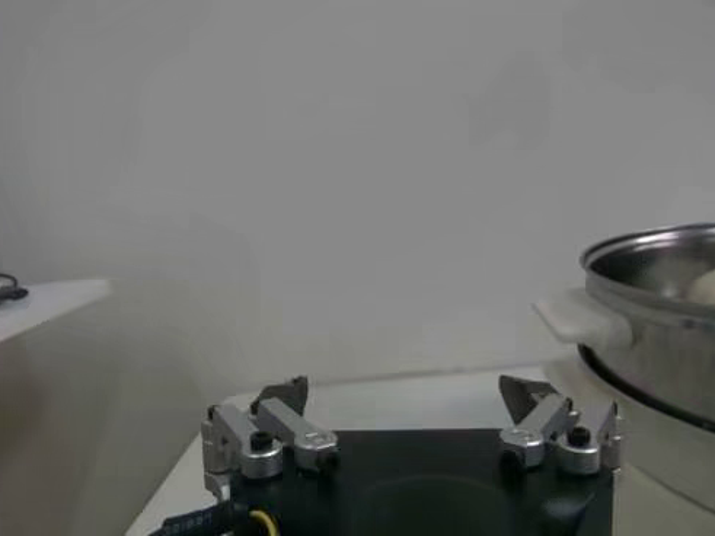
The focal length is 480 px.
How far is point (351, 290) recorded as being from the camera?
2.242 ft

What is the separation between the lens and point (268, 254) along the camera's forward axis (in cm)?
67.7

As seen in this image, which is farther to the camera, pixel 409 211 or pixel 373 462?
pixel 409 211

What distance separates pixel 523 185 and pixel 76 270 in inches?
25.04

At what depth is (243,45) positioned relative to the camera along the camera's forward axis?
614 millimetres

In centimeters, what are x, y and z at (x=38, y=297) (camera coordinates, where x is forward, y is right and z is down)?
(52.6, -34.2, 3.2)

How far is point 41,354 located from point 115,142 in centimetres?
34.1

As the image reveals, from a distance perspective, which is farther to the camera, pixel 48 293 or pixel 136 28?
pixel 136 28

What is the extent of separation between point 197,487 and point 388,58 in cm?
54.8

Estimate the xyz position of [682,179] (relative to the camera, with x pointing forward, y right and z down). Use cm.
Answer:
(62.0, 43.8, -11.9)

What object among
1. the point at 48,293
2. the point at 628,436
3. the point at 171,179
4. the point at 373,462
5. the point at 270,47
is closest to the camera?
the point at 373,462

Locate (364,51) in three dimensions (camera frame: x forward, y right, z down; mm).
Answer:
(608, 10, -274)

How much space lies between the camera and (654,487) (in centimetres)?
29.2

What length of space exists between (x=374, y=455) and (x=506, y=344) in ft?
1.850

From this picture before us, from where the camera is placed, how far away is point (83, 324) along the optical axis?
71.4 cm

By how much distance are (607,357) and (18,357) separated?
2.615ft

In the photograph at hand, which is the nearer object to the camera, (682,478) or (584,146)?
(682,478)

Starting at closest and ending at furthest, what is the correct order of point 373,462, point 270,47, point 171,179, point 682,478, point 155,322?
point 373,462 < point 682,478 < point 270,47 < point 171,179 < point 155,322

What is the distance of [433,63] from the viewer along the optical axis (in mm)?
607

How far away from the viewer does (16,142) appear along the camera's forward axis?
65.7 centimetres

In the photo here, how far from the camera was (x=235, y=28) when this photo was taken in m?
0.610

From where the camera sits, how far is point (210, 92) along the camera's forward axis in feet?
2.064

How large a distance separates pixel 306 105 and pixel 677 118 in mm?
486
